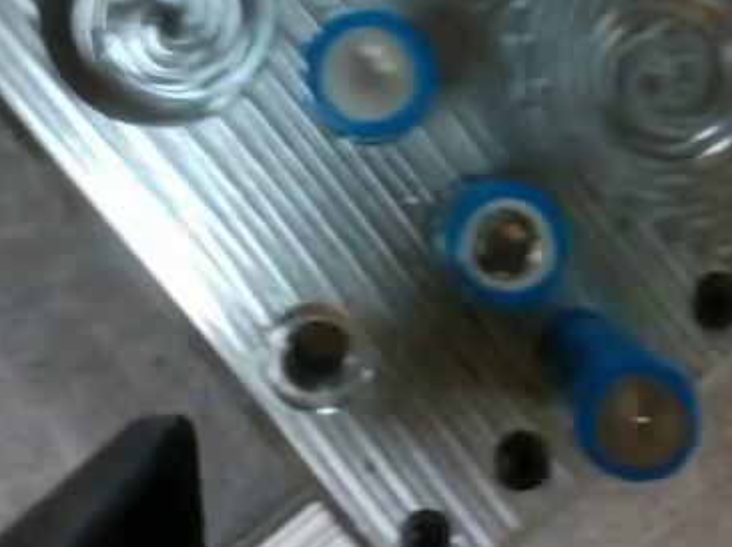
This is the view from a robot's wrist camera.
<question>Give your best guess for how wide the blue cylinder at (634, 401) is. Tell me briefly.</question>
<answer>Measured across, the blue cylinder at (634, 401) comes to 19 millimeters.</answer>
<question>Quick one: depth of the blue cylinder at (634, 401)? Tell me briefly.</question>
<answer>Looking through the camera, the blue cylinder at (634, 401) is about 195 millimeters away.</answer>
